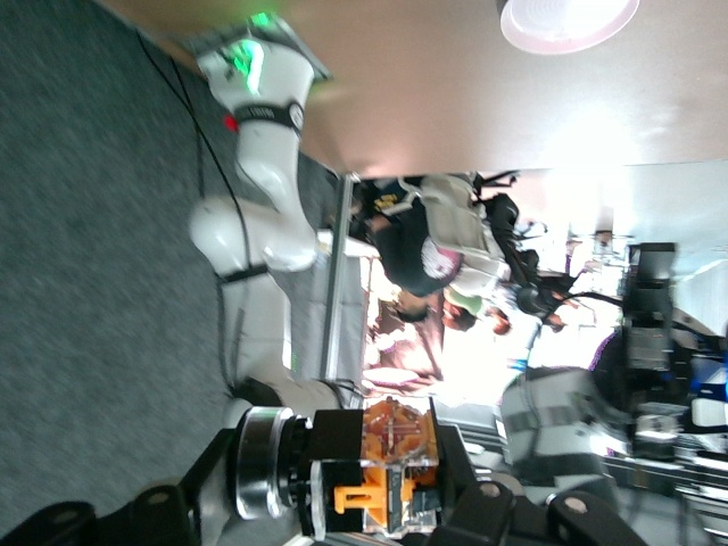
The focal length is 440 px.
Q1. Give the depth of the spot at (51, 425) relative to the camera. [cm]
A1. 73.6 centimetres.

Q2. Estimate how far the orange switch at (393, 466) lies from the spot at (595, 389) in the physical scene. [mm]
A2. 371 millimetres.

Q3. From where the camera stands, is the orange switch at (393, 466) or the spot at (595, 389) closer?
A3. The orange switch at (393, 466).

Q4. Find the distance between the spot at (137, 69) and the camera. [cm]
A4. 83.6 centimetres.

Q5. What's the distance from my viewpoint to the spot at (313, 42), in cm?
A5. 79.2 centimetres.

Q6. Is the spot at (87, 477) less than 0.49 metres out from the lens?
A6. No.

